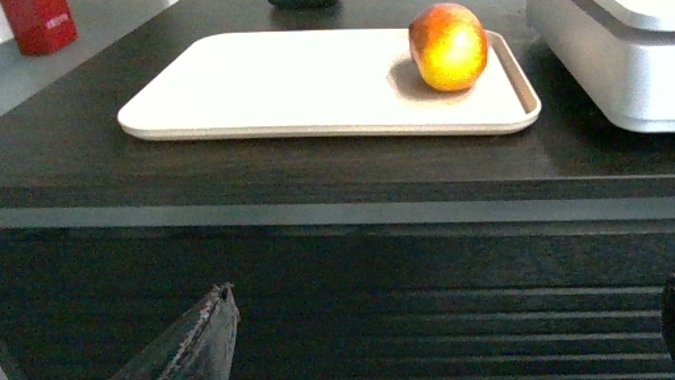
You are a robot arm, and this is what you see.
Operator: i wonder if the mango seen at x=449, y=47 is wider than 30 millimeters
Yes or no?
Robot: yes
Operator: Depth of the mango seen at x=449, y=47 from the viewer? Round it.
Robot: about 16 inches
